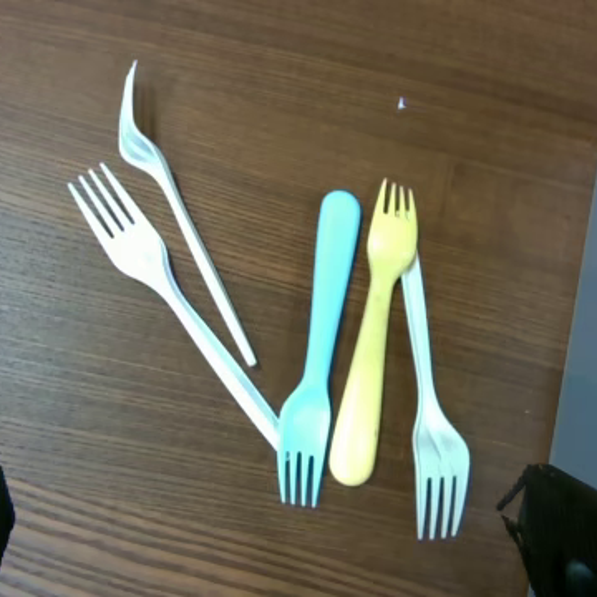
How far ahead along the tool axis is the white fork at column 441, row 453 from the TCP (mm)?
132 millimeters
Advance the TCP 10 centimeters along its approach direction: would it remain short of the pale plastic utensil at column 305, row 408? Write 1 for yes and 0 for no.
1
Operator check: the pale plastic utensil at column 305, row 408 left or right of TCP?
right
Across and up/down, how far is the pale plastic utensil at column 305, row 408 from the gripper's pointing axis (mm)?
19 millimeters to the right; 90 millimeters down
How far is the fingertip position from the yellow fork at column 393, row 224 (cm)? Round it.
21 centimeters
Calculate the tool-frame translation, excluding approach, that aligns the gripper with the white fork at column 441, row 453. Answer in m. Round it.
0.09 meters to the right; 0.11 meters down
